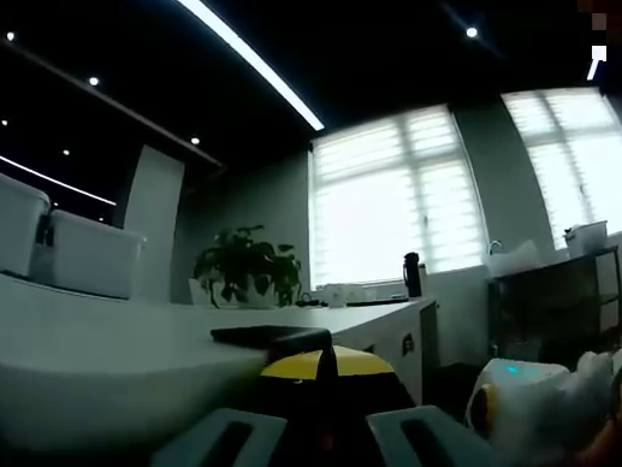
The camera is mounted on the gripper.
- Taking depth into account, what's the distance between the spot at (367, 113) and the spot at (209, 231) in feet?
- That's roughly 8.8 ft.
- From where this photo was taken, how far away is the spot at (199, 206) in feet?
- Looks like 12.7 ft.
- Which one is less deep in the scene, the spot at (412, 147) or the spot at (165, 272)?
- The spot at (412, 147), by the look of it.
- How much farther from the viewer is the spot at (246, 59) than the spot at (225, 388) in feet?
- Estimated 5.2 ft.
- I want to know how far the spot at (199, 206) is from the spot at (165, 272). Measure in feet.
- About 4.7 ft.
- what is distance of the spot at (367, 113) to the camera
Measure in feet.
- Maybe 8.9 ft.
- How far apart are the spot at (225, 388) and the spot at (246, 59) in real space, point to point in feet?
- Approximately 7.3 ft.
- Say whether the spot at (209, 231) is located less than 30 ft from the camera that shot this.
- yes
